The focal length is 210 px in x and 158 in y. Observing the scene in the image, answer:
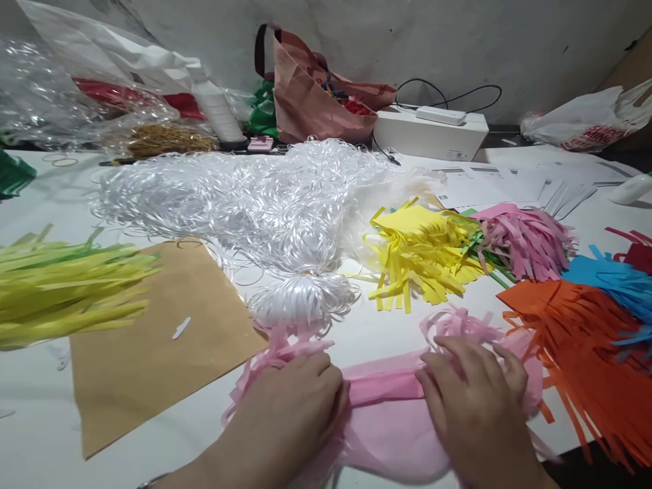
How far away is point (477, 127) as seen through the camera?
539 millimetres

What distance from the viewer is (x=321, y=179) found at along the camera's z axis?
1.403ft

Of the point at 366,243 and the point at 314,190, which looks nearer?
the point at 366,243

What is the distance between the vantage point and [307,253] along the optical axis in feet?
1.08

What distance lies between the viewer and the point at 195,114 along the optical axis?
0.68m

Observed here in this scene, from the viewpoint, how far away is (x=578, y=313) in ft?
0.75

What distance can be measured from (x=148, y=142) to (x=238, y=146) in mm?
193

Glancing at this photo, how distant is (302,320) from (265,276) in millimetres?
126

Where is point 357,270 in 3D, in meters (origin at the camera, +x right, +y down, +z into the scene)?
(0.053, 0.057, 0.356)

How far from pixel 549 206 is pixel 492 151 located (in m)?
0.44

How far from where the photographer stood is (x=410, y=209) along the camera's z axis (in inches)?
15.67

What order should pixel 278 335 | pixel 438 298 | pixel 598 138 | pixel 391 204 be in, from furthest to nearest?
pixel 598 138 > pixel 391 204 > pixel 438 298 > pixel 278 335

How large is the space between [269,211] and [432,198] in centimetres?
36.6

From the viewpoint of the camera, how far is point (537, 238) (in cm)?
29.8

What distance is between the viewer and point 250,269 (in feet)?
1.26

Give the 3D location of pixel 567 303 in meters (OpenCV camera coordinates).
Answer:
(0.349, 0.115, 0.239)

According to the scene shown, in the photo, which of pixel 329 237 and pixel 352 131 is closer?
pixel 329 237

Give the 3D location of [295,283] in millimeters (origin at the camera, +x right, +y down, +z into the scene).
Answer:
(-36, 68, 302)

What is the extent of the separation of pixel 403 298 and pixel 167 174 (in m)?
0.51

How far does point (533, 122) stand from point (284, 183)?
43.55 inches

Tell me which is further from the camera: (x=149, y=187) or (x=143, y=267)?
(x=149, y=187)

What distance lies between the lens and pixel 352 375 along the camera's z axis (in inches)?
9.83

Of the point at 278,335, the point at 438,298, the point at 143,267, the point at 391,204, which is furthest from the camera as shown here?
the point at 391,204
